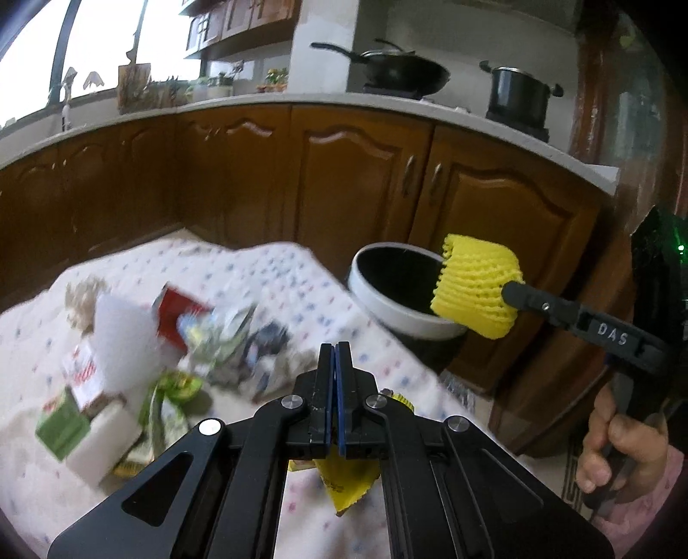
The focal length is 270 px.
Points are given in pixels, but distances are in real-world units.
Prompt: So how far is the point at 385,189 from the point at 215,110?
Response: Close to 34 in.

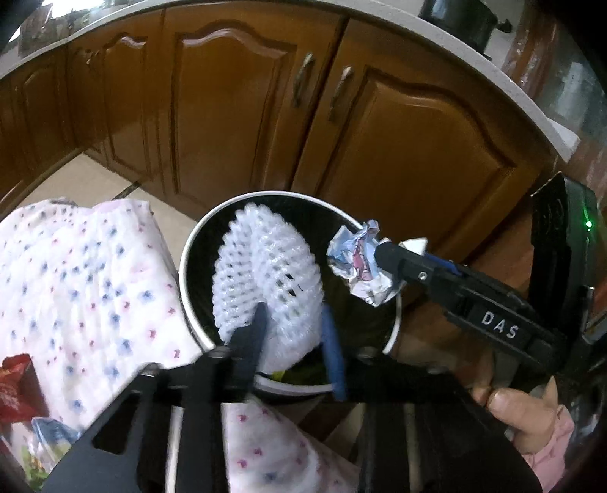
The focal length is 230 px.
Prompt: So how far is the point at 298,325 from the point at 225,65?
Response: Close to 20 in.

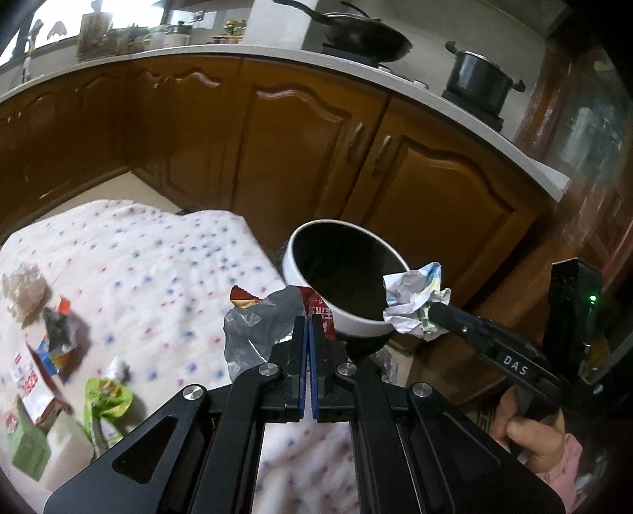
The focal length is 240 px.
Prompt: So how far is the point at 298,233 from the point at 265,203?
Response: Close to 19 in.

